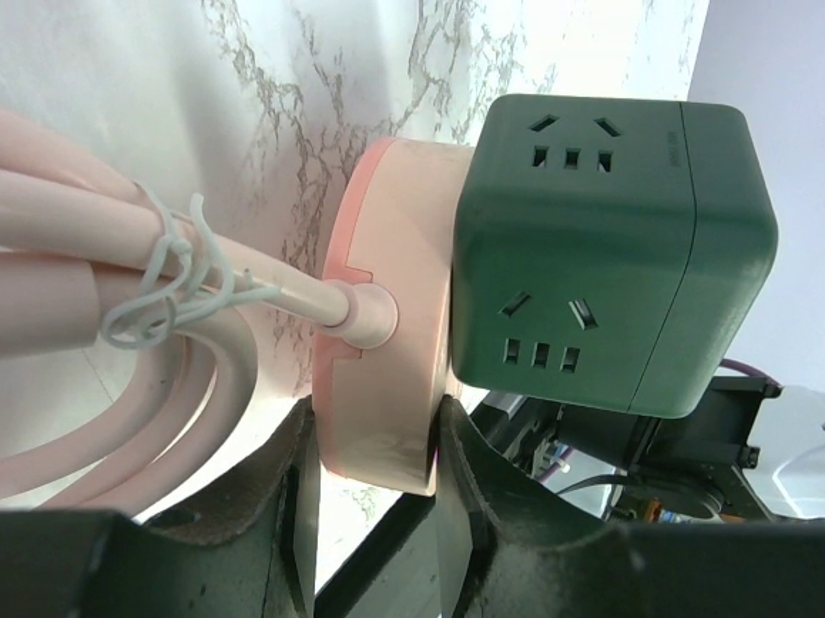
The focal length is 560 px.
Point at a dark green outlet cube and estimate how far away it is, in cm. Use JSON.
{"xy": [616, 227], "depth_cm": 10.2}
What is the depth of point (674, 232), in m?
0.100
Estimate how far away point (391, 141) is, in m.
0.139
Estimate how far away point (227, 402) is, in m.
0.105
